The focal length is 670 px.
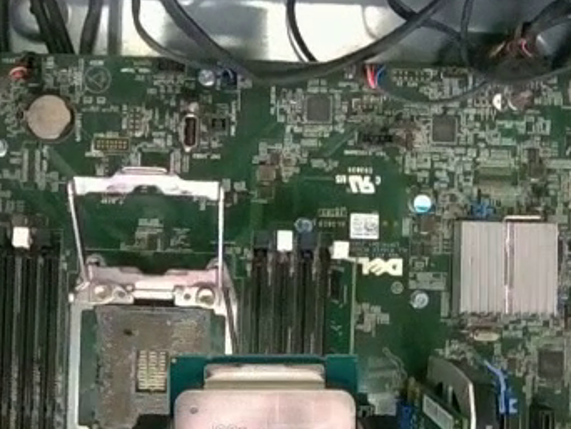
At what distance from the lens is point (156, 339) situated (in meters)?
0.295

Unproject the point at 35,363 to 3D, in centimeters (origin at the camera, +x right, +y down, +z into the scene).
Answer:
(-11.3, 6.7, 29.4)

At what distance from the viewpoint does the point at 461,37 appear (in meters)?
0.301

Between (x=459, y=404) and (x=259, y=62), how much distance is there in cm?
16.6

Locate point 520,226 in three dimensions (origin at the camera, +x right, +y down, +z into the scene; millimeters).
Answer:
(104, 5, 306)

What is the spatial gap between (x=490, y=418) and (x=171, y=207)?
0.156 meters

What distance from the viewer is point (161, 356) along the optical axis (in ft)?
0.969

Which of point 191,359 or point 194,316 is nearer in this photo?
point 191,359

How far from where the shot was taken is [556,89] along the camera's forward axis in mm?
315

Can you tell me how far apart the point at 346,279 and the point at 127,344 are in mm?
103

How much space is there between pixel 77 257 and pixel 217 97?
0.319ft

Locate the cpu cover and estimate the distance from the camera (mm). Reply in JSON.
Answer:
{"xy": [147, 216], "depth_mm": 299}

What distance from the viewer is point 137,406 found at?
0.295 metres

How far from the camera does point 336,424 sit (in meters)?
0.160

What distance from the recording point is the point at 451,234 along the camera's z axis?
1.021 ft

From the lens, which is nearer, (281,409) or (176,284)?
(281,409)

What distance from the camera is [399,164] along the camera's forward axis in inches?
12.15

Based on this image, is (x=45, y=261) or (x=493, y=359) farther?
(x=493, y=359)
